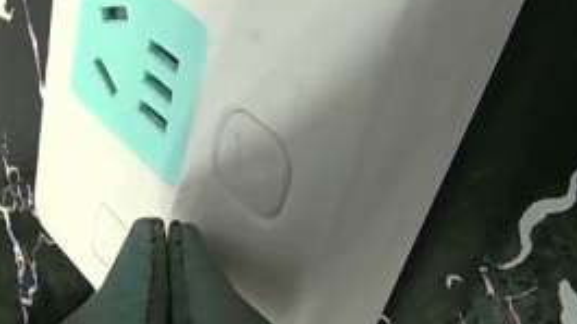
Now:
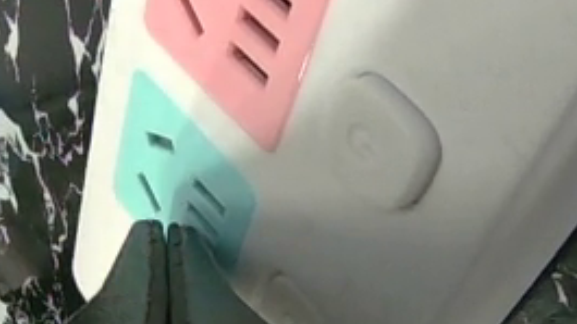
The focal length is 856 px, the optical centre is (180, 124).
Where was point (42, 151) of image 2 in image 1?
[12, 205]
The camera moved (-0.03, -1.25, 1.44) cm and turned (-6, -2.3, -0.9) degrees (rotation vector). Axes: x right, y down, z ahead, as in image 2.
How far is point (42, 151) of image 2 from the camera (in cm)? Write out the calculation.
Same point in image 1: (12, 205)
Lens distortion: small
Corrected for the turn = (12, 205) rotated by (6, 2.3, 0.9) degrees = (48, 113)
Parallax in y = 113 - 151 = -38 px
Pixels from centre = 113 - 124 = -11 px
Depth = (focal length × move down - pixels from centre × move ahead) / parallax = (856 × (-1.25) - (-11) × 1.44) / (-38) = (-1070 - (-15.84)) / (-38) = -1054.16 / (-38) = 27.7 cm
